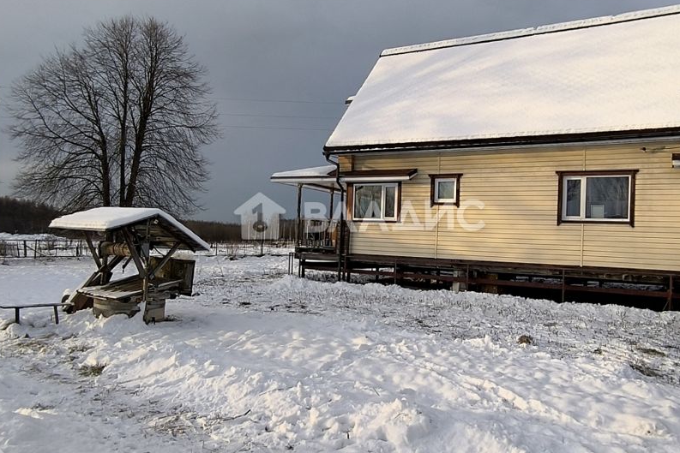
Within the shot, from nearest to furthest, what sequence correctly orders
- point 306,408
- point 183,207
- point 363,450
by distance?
point 363,450
point 306,408
point 183,207

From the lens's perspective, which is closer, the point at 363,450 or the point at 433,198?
the point at 363,450

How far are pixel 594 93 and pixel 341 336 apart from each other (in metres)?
9.40

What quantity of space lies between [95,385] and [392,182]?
9862 mm

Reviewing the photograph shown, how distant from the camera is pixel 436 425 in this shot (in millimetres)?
4132

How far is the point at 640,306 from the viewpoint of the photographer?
11823mm

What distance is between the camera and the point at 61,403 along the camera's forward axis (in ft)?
16.7

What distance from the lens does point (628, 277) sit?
1119cm

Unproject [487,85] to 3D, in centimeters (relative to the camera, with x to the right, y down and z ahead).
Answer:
(441, -422, 1460)

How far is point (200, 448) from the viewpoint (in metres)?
3.99

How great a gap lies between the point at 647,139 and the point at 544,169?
229 cm

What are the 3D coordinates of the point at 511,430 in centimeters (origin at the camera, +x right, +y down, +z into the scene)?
(142, 169, 408)

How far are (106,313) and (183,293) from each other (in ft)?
4.04

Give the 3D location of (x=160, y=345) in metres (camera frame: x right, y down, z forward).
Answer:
(-2.42, 1.61, 6.86)

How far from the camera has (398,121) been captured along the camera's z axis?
569 inches

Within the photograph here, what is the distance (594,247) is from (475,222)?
9.41ft

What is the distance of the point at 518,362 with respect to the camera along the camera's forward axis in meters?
6.12

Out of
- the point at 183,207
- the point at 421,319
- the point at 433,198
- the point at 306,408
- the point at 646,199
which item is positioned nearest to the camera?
the point at 306,408

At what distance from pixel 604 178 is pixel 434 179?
4188mm

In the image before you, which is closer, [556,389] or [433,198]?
[556,389]

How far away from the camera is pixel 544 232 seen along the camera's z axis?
1193 cm

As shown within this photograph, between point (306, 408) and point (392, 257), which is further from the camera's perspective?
point (392, 257)

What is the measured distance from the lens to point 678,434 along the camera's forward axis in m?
4.02
